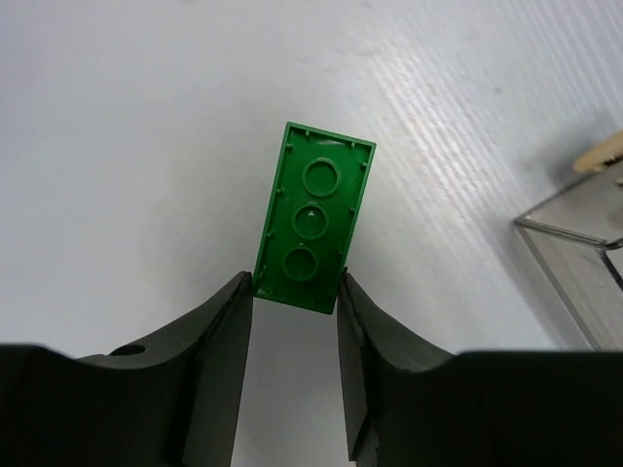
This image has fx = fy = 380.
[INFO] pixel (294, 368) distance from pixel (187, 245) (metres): 0.08
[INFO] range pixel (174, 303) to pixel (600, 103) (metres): 0.21
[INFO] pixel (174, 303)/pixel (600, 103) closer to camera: pixel (600, 103)
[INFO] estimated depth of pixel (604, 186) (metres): 0.16
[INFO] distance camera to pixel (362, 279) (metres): 0.18
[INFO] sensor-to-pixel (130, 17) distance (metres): 0.17
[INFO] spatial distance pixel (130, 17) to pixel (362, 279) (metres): 0.16
